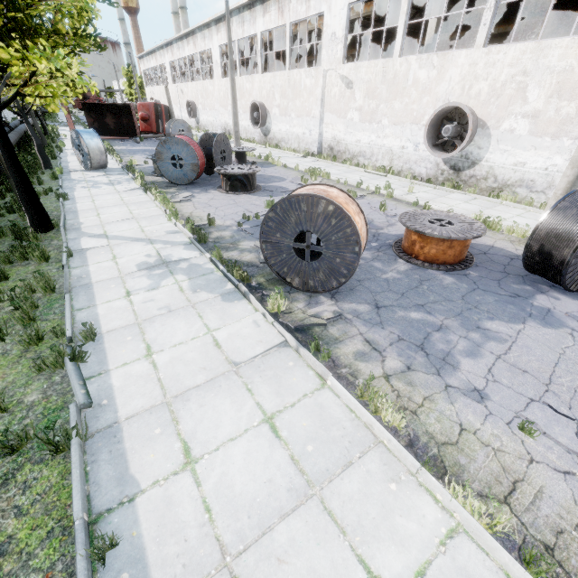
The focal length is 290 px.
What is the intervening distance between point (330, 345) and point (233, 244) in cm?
468

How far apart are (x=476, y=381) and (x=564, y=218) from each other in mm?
4139

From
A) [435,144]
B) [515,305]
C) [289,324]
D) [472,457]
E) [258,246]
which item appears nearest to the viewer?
[472,457]

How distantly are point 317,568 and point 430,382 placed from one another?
2.74 meters

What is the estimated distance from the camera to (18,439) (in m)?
3.30

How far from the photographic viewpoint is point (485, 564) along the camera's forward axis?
2582mm

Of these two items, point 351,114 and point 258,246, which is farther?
point 351,114

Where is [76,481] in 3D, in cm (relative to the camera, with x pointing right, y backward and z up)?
(-218, -297, -198)

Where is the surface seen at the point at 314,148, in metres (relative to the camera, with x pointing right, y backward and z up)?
(1.90, -21.33, 10.36)

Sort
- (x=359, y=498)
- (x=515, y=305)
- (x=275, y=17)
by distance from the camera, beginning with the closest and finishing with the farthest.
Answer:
(x=359, y=498)
(x=515, y=305)
(x=275, y=17)

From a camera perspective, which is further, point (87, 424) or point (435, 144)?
point (435, 144)

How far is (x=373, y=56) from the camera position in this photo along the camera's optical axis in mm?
34656

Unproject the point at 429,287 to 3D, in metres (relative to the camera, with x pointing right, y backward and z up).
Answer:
(3.15, -6.48, 0.03)

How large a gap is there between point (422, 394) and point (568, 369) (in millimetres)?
2522

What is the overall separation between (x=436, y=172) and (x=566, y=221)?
1009cm

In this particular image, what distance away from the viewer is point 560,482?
10.4 ft

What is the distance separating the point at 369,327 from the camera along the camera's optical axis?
5301mm

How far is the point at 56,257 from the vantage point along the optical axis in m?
7.43

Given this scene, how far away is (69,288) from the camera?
624 cm

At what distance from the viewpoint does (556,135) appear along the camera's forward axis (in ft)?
34.6

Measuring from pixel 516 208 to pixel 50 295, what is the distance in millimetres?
15535

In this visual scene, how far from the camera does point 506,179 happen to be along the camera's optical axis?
12203 millimetres

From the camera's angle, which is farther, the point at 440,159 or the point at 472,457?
the point at 440,159
